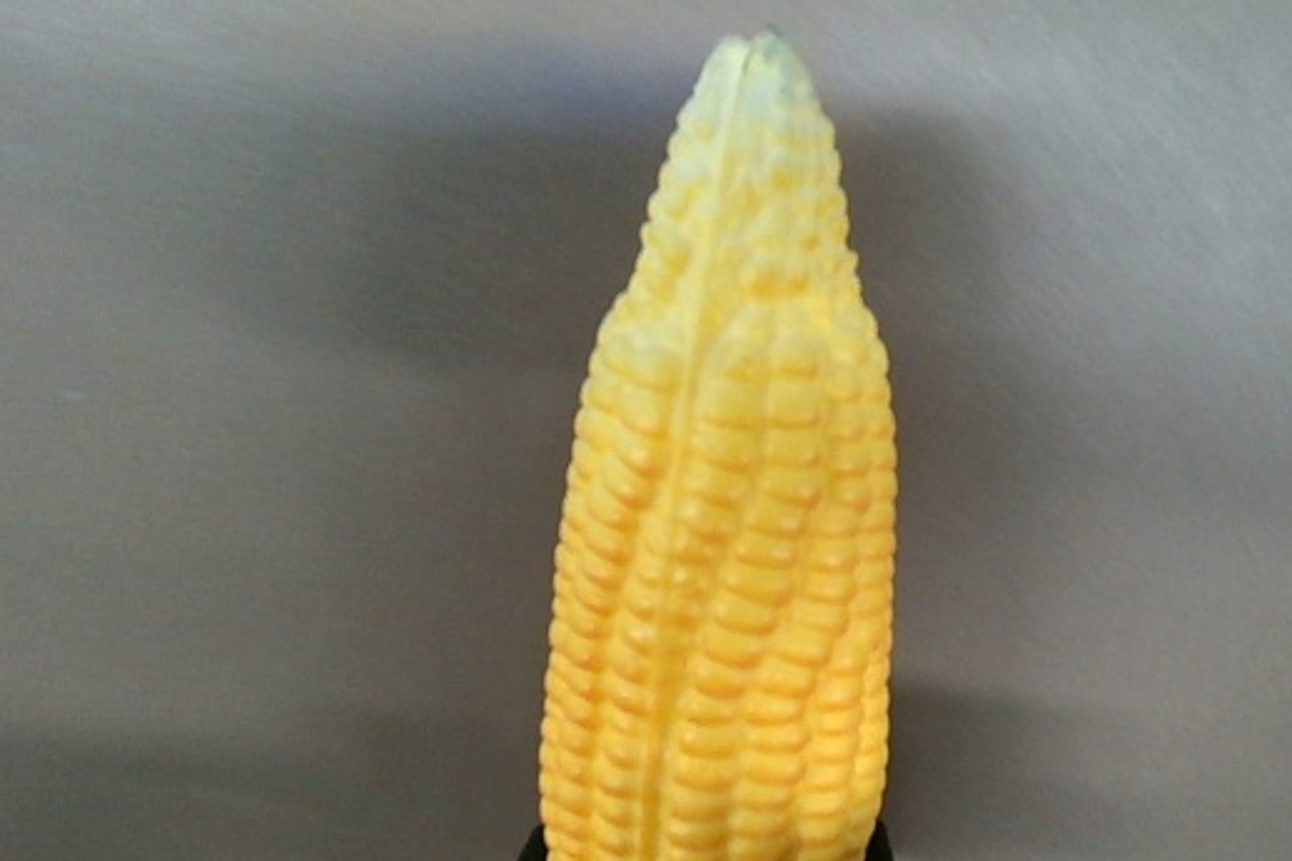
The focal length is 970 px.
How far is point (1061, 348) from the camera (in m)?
0.136
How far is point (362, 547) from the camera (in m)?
0.155
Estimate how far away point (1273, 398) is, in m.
0.136
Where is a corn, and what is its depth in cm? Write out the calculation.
Position in the image: (714, 724)
Opposite edges: (556, 570), (892, 582)
Span in pixels = sqrt((892 - 556)^2 + (582 - 570)^2) = 336 px
Real span: about 4.0 cm
Distance = focal length * real span / span in pixels = 970 * 4.0 / 336 = 11.5 cm
